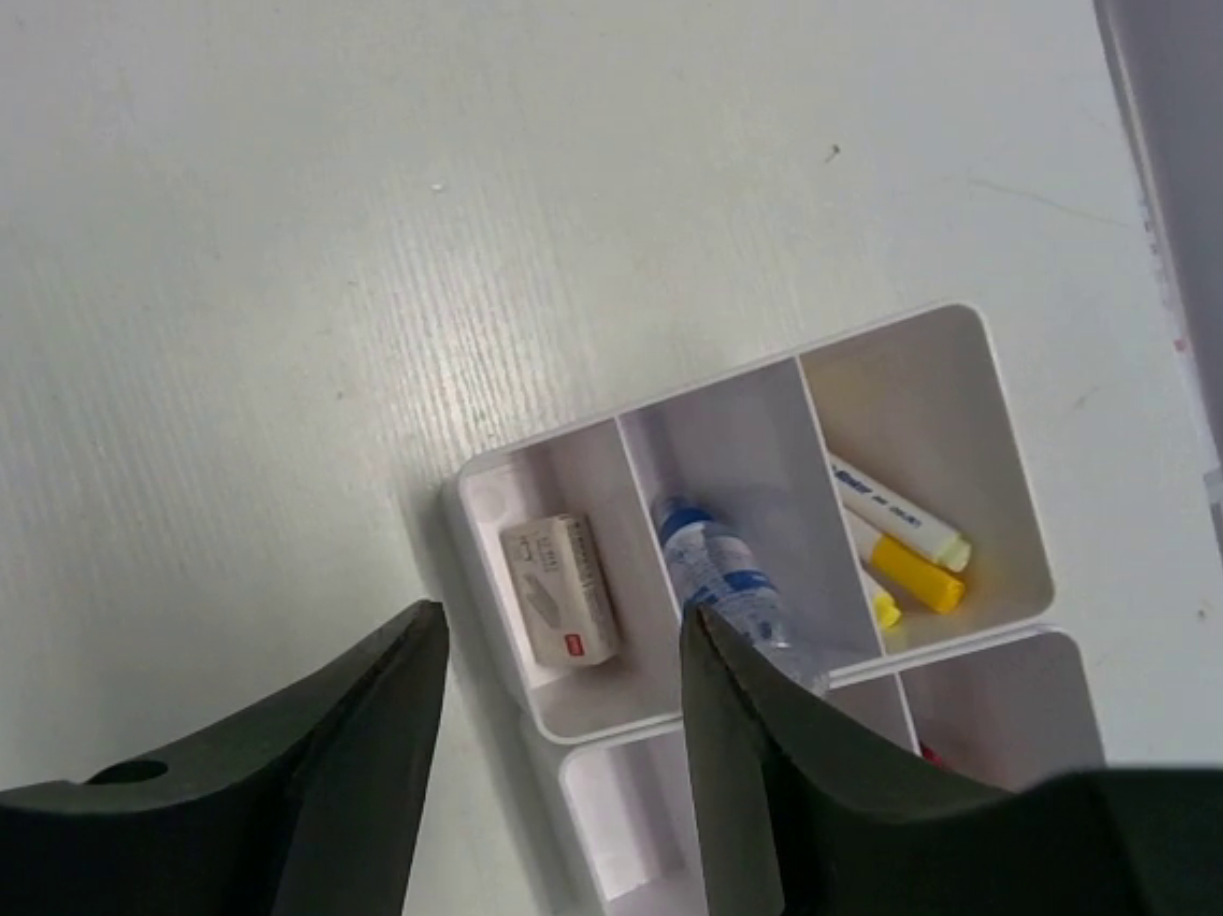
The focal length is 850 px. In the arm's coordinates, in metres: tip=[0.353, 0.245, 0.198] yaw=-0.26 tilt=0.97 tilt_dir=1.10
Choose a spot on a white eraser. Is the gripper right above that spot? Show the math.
White eraser: at (551, 557)
Going straight down, the gripper lands at: (444, 592)
Error right in the image ≈ 0.035 m
Error up in the image ≈ 0.013 m
Image right, in the arm's axes = (cos(yaw), sin(yaw)) = (cos(-0.26), sin(-0.26)) = (0.966, -0.257)
Image up, in the arm's axes = (-sin(yaw), cos(yaw)) = (0.257, 0.966)
Move = error right * image right + error up * image up = 0.035 * (0.966, -0.257) + 0.013 * (0.257, 0.966) = (0.037, 0.004) m
Goal = tip + move = (0.353, 0.245) + (0.037, 0.004) = (0.390, 0.249) m
Length of the move = sqrt(0.037^2 + 0.004^2) = 0.037 m
Lined up (within 0.02 m)? 0.037 >= 0.02, so no
